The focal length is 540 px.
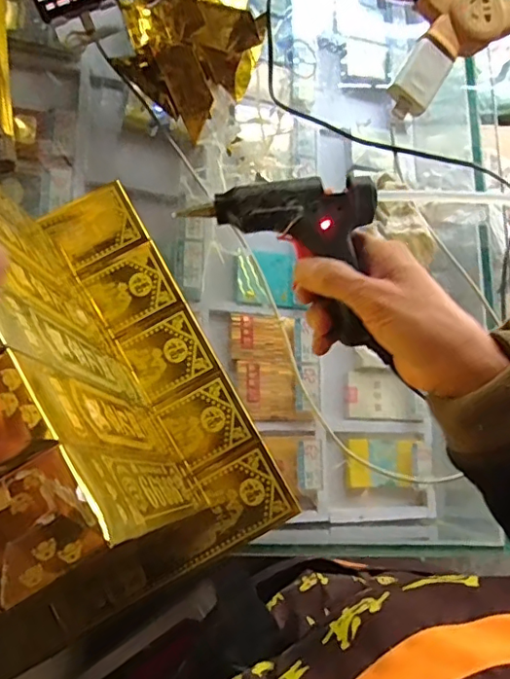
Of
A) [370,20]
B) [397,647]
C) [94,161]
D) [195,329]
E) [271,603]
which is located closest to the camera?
[397,647]

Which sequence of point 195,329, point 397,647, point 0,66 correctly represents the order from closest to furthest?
point 397,647 → point 195,329 → point 0,66

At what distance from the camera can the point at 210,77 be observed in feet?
1.754

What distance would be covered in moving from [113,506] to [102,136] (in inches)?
20.94

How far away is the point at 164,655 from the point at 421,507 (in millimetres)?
723

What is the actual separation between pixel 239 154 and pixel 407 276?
0.895 feet

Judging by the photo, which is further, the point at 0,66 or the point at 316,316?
the point at 0,66

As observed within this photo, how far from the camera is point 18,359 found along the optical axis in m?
0.214

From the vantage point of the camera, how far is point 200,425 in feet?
1.424

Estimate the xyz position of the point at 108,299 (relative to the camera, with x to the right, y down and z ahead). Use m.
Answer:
(-0.123, -0.034, 0.466)

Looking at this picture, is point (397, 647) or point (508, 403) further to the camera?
point (508, 403)

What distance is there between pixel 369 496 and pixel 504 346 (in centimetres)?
36.9

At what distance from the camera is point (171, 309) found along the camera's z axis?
1.505 ft

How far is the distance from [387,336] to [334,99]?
485 millimetres

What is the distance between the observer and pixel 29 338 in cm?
24.5

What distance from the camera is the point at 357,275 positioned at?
1.046 ft

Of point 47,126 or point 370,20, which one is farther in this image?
point 370,20

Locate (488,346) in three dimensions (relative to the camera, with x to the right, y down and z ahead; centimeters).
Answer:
(13.3, 0.4, 30.5)

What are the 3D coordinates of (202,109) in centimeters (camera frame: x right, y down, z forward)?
(-4.8, -21.3, 51.4)

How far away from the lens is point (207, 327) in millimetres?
613

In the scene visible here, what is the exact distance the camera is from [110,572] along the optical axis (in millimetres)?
411

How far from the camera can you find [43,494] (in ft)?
0.645

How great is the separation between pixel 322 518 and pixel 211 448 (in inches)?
9.28
